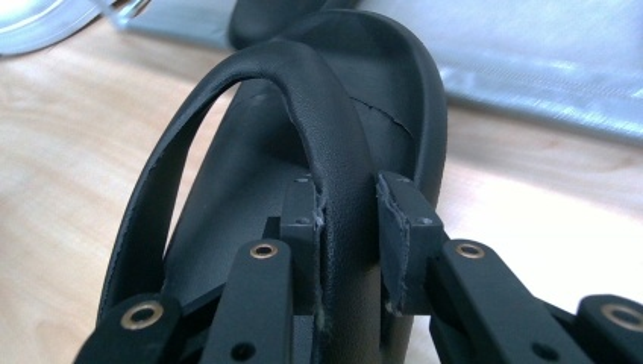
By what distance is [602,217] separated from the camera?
15.8 cm

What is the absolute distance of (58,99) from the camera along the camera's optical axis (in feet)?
1.025

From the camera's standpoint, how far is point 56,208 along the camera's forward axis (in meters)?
0.245

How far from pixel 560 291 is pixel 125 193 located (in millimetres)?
268

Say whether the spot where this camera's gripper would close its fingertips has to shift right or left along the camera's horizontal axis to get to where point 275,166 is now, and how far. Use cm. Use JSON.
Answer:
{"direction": "left", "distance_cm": 3.1}

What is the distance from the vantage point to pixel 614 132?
0.558 ft

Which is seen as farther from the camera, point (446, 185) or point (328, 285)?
point (446, 185)

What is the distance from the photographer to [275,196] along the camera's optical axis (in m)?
0.159

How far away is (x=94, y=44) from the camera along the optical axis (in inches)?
13.61

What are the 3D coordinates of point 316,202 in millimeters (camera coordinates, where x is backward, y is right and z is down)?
(-86, -1, 5)

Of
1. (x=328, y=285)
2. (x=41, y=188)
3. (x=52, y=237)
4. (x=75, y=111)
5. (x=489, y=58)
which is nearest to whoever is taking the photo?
(x=328, y=285)

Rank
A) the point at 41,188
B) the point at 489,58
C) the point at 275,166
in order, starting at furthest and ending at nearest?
the point at 41,188
the point at 489,58
the point at 275,166

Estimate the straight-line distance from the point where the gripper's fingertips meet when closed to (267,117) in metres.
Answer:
0.082

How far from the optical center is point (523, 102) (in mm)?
191

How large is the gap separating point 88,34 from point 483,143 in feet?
1.355

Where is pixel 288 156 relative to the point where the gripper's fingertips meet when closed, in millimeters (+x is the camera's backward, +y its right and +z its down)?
(-53, -25, -19)

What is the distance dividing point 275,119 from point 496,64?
0.147 m

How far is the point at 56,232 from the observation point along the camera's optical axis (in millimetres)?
234

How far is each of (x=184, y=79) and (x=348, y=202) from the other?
0.815ft

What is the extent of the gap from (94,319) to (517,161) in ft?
0.856

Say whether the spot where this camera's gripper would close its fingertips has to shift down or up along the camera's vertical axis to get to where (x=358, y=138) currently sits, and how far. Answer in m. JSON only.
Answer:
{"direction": "up", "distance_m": 0.020}

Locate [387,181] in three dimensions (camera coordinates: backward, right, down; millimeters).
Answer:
(-93, 19, 0)

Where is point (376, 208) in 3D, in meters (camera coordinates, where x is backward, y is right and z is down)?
(-0.094, 0.016, 0.008)

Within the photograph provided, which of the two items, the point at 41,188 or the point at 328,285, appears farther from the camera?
the point at 41,188

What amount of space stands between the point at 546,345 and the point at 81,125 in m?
0.348

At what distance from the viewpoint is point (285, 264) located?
0.218 ft
